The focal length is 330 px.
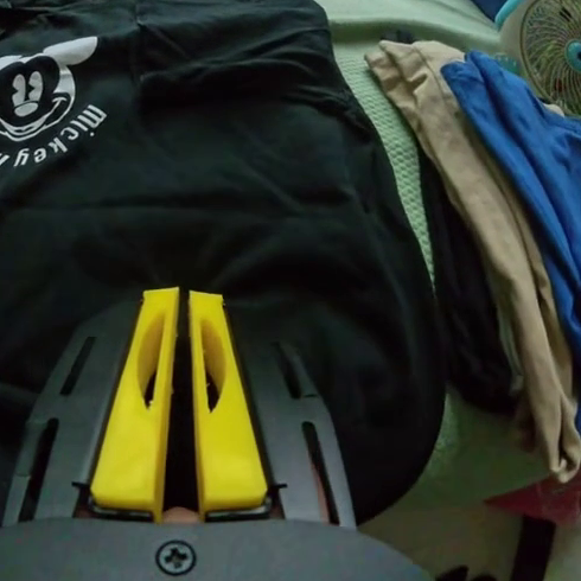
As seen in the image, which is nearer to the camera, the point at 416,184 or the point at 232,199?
the point at 232,199

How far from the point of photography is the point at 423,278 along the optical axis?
0.753 ft

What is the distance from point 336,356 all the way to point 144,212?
0.141 metres

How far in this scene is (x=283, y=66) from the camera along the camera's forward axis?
0.859ft

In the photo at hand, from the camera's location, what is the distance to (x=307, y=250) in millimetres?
207

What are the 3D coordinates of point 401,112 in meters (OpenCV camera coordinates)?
(0.113, -0.164, 0.296)

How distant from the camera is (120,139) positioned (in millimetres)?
205

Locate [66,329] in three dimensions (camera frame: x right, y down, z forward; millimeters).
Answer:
(-116, 20, 148)

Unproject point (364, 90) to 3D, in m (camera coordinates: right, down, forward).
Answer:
(0.084, -0.193, 0.306)

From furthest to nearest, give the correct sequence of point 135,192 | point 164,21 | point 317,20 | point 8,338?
point 317,20 > point 164,21 > point 135,192 > point 8,338

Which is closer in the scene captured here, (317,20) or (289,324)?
(289,324)

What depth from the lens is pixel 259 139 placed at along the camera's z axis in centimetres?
23.8

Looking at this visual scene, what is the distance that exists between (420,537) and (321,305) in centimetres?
17.6

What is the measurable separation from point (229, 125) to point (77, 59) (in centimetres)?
15.0

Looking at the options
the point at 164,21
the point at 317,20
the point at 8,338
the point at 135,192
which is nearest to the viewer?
the point at 8,338

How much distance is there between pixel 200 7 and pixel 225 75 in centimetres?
16.8

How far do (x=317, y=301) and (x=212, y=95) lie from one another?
7.10 inches

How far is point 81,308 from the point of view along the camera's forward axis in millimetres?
154

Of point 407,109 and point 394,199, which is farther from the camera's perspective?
point 407,109

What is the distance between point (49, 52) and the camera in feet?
0.645

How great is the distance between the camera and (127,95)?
220 millimetres

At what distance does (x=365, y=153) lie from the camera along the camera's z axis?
25.9 cm

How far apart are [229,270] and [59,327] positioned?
0.100 metres
